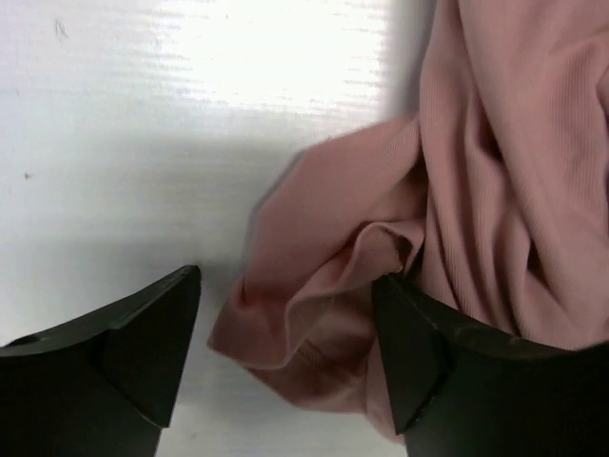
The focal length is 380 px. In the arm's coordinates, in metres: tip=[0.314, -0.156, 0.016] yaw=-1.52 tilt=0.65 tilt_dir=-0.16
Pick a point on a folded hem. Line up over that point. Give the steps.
Folded hem: pixel (324, 305)
Spot straight below the gripper: (283, 274)
Error right in the image ≈ 0.013 m
Error up in the image ≈ -0.006 m
Image right, in the arm's axes = (cos(yaw), sin(yaw)) = (cos(-1.52), sin(-1.52)) = (0.051, -0.999)
Image up, in the arm's axes = (-sin(yaw), cos(yaw)) = (0.999, 0.051)
Move = error right · image right + error up · image up = 0.013 · (0.051, -0.999) + (-0.006) · (0.999, 0.051) = (-0.005, -0.013) m
New position = tip + move = (0.314, -0.156) + (-0.005, -0.013) = (0.309, -0.169) m
Distance to move = √((-0.005)² + (-0.013)²) = 0.014 m
Lined up before the move (within 0.02 m)? 0.014 < 0.02, so yes
